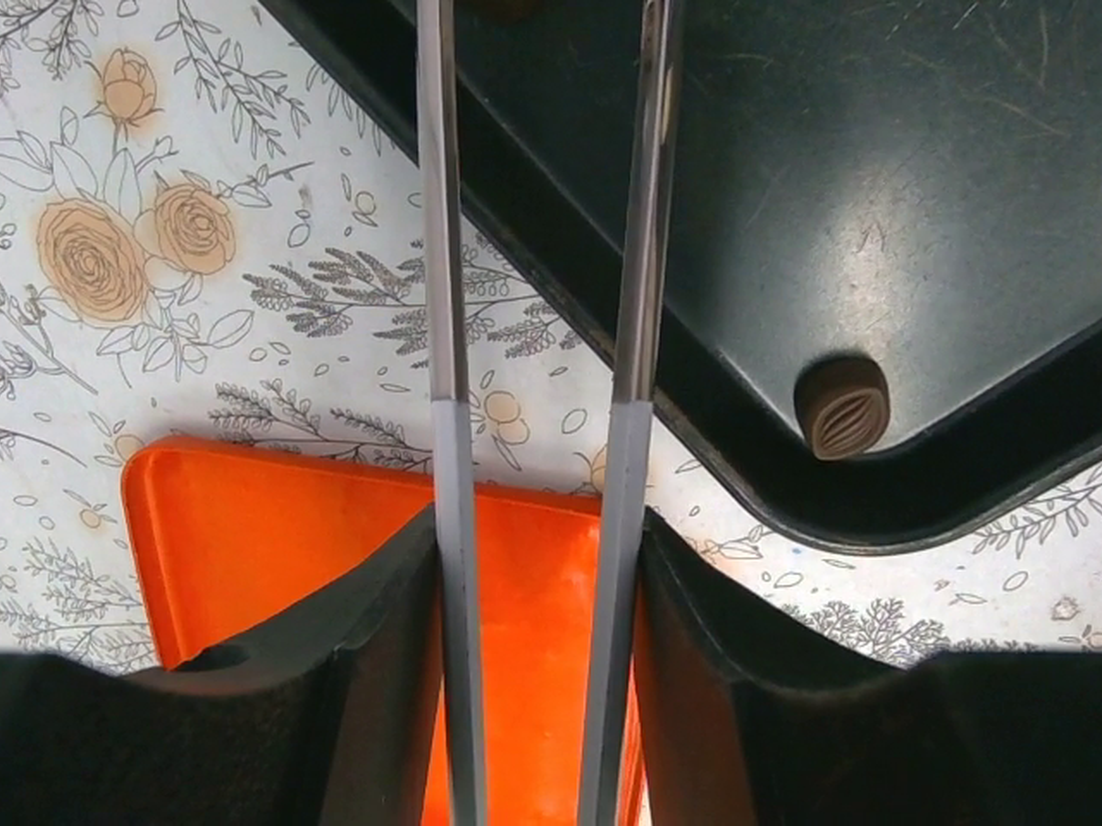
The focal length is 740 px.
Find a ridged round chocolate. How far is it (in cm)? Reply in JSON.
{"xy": [841, 400], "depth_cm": 17.7}
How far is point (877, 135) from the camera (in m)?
0.164
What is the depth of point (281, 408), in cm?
23.4
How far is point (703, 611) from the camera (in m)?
0.089
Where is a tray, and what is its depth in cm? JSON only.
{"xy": [977, 172], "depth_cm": 16.3}
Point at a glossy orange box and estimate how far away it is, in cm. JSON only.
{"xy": [257, 523], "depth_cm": 25.3}
